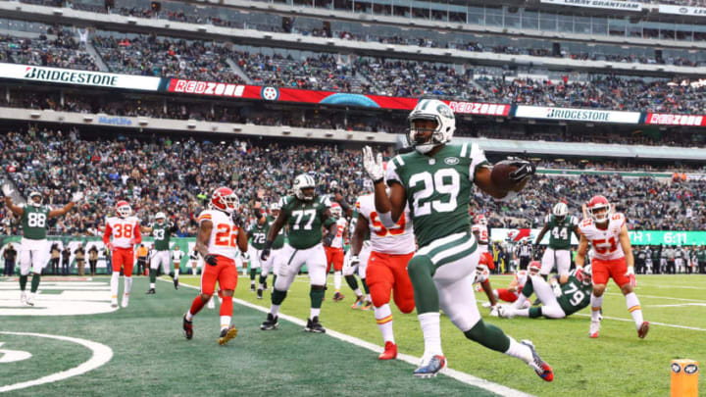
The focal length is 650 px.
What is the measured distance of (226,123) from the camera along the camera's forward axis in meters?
44.8

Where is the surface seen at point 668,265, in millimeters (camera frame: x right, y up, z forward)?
(16738, -3540, 34438)

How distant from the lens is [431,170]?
4.73 metres

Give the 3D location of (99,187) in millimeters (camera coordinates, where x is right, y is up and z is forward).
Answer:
(-13091, 557, 33500)

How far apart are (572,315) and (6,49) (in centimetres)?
3845

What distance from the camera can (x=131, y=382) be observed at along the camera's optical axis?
5379 millimetres

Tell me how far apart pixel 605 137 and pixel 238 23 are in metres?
31.4

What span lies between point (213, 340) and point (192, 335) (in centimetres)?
31

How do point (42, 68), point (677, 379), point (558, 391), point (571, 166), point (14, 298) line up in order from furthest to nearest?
point (571, 166), point (42, 68), point (14, 298), point (558, 391), point (677, 379)

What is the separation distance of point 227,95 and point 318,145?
25.7 feet

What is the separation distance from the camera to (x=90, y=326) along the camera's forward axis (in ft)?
30.2

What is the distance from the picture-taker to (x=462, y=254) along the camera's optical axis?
178 inches

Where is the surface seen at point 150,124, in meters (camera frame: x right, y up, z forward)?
(-13.15, 4.84, 42.12)

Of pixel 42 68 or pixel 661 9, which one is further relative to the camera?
pixel 661 9

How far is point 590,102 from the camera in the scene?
2093 inches

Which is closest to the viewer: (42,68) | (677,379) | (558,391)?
(677,379)

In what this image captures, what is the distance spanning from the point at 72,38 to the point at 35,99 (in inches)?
214

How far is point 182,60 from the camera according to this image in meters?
45.4

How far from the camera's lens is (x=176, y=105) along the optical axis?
1772 inches

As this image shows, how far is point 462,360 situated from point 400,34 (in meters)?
49.8

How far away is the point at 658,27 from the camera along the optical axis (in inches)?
2372

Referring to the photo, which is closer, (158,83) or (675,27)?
(158,83)

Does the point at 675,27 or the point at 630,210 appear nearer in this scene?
the point at 630,210
